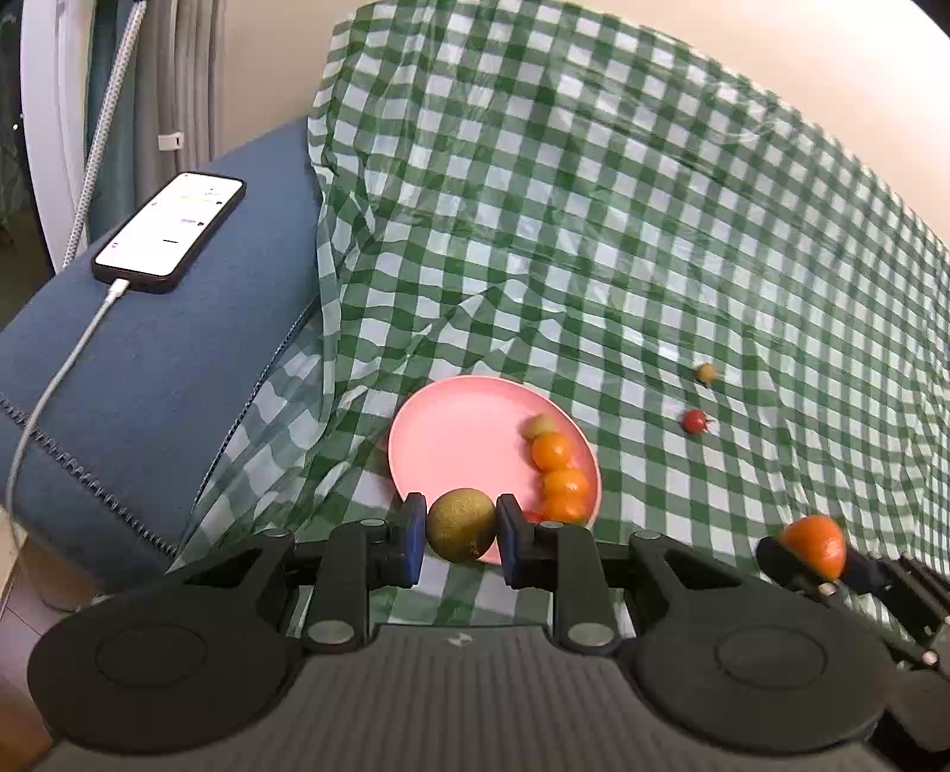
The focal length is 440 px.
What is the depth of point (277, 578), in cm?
7.7
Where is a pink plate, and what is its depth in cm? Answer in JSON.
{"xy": [458, 434], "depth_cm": 41.2}
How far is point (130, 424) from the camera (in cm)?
20.1
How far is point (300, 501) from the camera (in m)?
0.32
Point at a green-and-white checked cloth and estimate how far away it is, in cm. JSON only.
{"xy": [594, 238], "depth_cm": 59.8}
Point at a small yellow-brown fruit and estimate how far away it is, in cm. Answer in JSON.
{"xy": [705, 373], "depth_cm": 55.7}
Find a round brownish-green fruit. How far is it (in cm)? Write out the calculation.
Pixel: (462, 524)
Opposite edges: (461, 488), (461, 563)
Apparent size = 563 - 488 = 75 px
True size ≈ 2.3 cm
Depth = focal length × true size / apparent size = 440 × 2.3 / 75 = 13.5 cm
